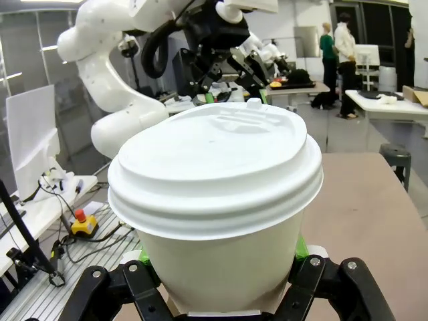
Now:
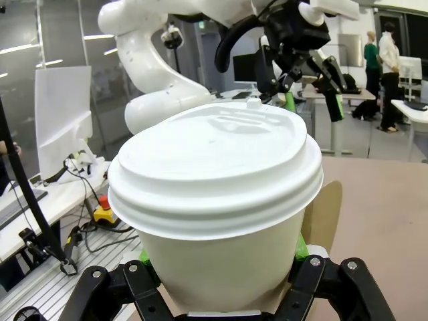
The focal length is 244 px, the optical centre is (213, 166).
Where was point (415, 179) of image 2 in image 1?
[361, 169]
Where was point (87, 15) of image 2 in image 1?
[44, 25]
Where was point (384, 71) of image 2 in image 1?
[340, 61]
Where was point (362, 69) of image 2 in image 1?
[319, 59]
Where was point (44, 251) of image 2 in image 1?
[33, 266]
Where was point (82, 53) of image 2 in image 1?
[42, 64]
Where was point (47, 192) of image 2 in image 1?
[25, 211]
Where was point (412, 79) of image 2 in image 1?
[370, 66]
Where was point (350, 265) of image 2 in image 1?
on the gripper
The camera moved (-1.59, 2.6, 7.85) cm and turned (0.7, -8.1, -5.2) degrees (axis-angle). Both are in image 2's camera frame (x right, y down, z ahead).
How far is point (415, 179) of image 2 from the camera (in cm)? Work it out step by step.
Match in image 1: (361, 169)
Lens distortion: too large to triangulate
Depth ≈ 50.3 cm
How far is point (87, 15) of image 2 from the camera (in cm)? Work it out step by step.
Match in image 1: (44, 25)
Lens distortion: too large to triangulate
Depth ≈ 270.0 cm
